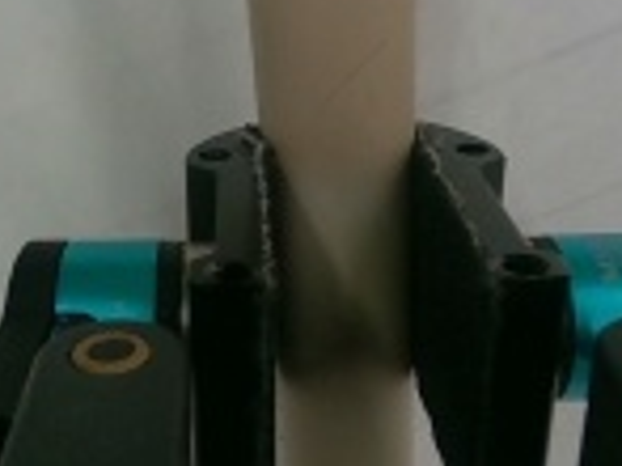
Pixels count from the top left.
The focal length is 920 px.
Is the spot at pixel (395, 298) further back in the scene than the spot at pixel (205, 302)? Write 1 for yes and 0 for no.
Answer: 1
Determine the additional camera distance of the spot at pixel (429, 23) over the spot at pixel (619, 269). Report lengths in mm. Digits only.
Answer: 49
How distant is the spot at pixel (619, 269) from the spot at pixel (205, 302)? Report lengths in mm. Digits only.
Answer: 34
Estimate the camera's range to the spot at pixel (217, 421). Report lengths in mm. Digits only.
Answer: 72
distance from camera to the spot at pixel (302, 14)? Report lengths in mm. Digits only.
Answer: 83
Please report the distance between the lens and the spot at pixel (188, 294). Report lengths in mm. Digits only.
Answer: 71
